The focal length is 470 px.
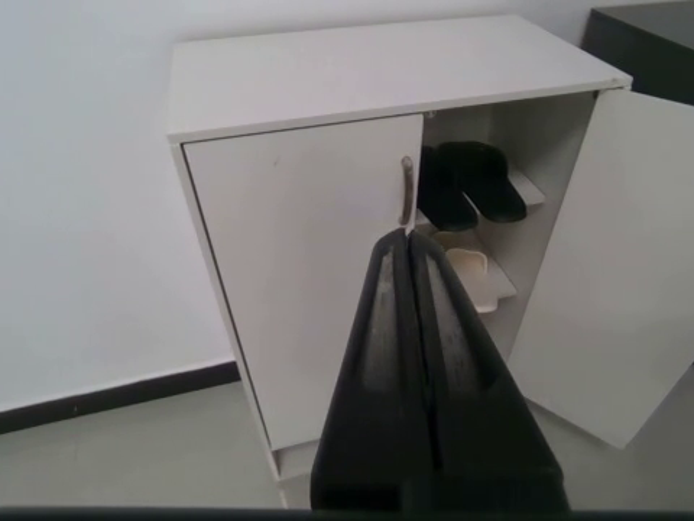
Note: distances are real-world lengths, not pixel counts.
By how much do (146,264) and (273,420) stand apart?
352 mm

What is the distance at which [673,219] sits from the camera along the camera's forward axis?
55.1 centimetres

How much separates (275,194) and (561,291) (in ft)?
1.577

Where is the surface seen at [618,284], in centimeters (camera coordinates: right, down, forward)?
(38.3, 3.3, 64.8)

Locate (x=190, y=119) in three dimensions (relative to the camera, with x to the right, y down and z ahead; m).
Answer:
(-0.143, -0.129, 0.440)

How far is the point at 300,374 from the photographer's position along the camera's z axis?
0.708 metres

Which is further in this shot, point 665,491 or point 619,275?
point 665,491

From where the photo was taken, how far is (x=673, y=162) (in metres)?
0.518

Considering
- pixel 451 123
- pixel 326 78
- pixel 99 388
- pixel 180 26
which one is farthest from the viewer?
pixel 99 388

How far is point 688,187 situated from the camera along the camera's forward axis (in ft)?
1.709

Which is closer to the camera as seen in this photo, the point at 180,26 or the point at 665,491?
the point at 180,26

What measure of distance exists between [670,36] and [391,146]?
460 mm

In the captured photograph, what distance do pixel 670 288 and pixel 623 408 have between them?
266 millimetres

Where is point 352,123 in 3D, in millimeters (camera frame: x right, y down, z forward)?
(5, -133, 463)

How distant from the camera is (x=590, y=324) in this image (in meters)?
0.714

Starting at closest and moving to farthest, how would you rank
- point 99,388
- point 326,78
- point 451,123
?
point 326,78
point 451,123
point 99,388

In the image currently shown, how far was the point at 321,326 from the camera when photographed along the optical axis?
650 millimetres

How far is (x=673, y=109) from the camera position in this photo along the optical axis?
1.608 feet

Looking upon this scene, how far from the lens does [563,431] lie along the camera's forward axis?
102.7 centimetres

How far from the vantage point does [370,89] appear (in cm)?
49.1

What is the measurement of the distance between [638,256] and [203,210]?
0.546m

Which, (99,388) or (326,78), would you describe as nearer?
(326,78)

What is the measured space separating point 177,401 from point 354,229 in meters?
0.748
